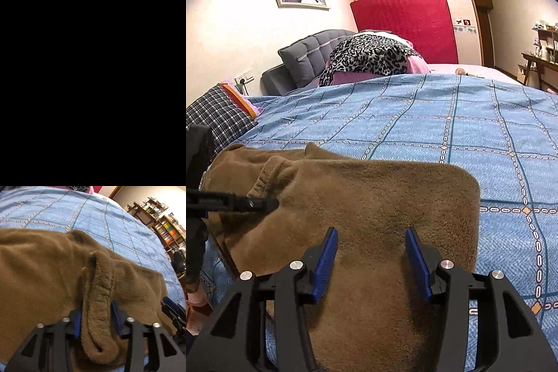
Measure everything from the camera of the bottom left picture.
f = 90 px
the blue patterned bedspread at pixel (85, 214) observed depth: 28.9 centimetres
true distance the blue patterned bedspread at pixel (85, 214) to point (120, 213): 31.9 centimetres
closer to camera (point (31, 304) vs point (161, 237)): point (31, 304)
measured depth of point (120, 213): 44.8 centimetres
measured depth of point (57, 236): 14.7 centimetres
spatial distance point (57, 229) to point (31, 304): 18.6 centimetres
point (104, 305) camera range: 9.4 centimetres
